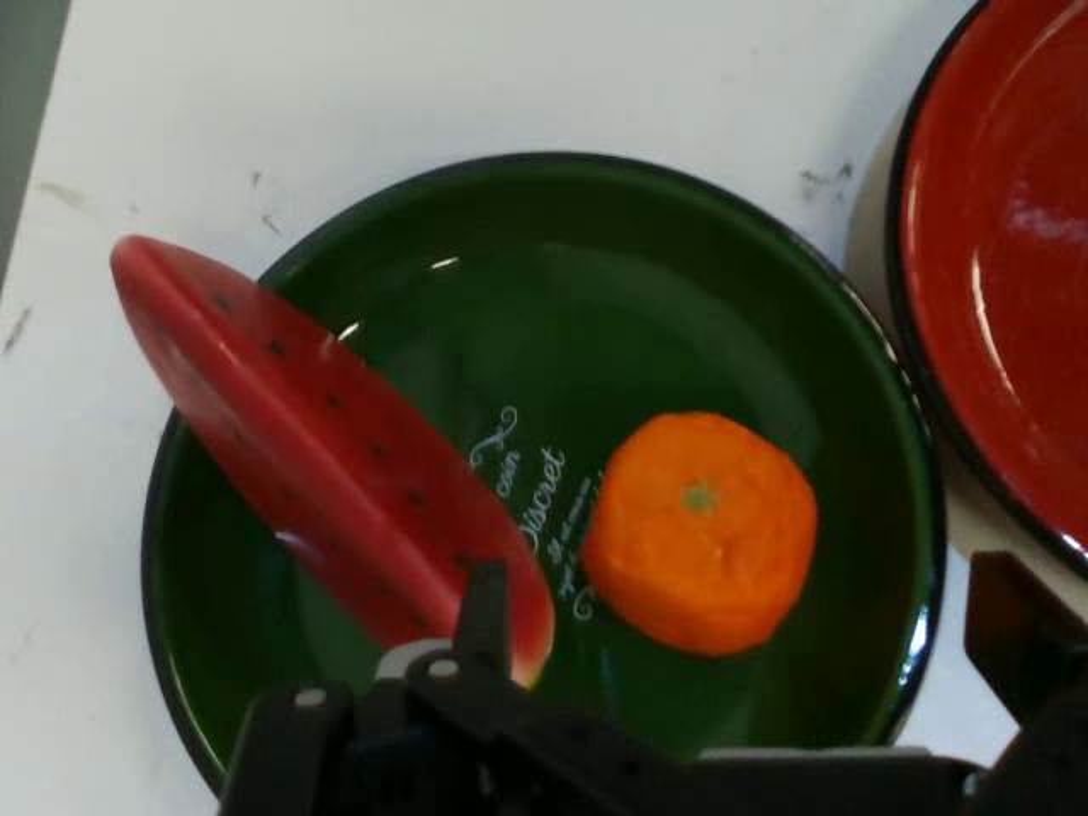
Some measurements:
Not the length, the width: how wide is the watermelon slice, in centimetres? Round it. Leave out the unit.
5
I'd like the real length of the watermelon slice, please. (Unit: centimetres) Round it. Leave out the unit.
15
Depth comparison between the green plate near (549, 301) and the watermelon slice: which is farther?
green plate
